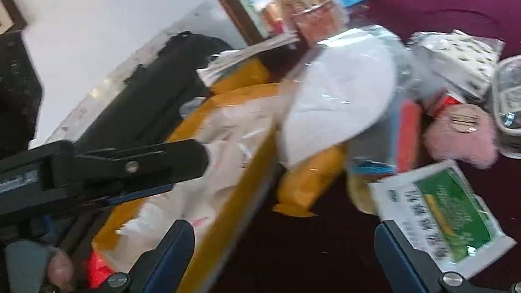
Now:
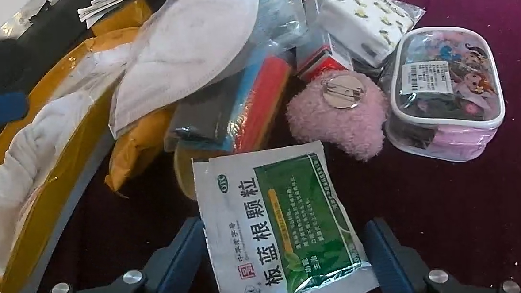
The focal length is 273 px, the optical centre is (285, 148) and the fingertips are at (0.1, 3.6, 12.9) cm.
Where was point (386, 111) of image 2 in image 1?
[494, 130]
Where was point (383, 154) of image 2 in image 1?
[496, 161]
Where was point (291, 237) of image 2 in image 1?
[448, 224]
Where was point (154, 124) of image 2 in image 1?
[330, 157]
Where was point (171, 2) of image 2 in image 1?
[308, 62]
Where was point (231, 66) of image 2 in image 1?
[388, 109]
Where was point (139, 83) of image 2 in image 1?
[308, 128]
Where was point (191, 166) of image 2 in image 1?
[366, 186]
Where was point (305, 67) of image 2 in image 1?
[431, 105]
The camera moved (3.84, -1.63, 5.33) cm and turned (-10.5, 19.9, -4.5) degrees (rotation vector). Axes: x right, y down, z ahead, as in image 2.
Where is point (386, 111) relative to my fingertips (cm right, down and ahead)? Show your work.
In image 1: (494, 130)
Lens distortion: too large to triangulate
Estimated depth ≈ 14.0 cm
Right of the camera ≈ 5.5 cm
Down from the camera ≈ -2.0 cm
From the fingertips = (right, down, depth) - fingertips = (5.5, -2.0, 14.0) - (0.1, 3.6, 12.9) = (5.4, -5.6, 1.1) cm
Between the fingers? no
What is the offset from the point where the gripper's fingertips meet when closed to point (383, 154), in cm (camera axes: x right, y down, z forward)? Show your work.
In image 1: (496, 161)
Lens distortion: too large to triangulate
Estimated depth ≈ 14.3 cm
Right of the camera ≈ 5.4 cm
Down from the camera ≈ 0.3 cm
From the fingertips = (right, down, depth) - fingertips = (5.4, 0.3, 14.3) - (0.1, 3.6, 12.9) = (5.3, -3.3, 1.4) cm
Between the fingers? no
